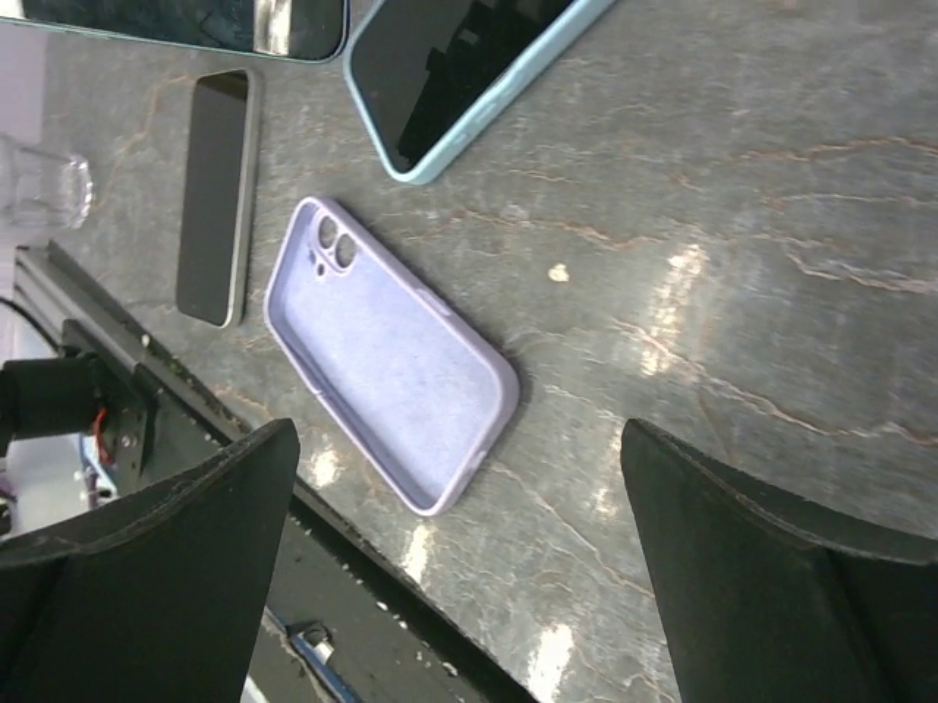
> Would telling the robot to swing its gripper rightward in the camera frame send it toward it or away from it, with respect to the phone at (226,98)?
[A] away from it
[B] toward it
A
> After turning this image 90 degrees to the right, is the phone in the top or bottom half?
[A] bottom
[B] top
B
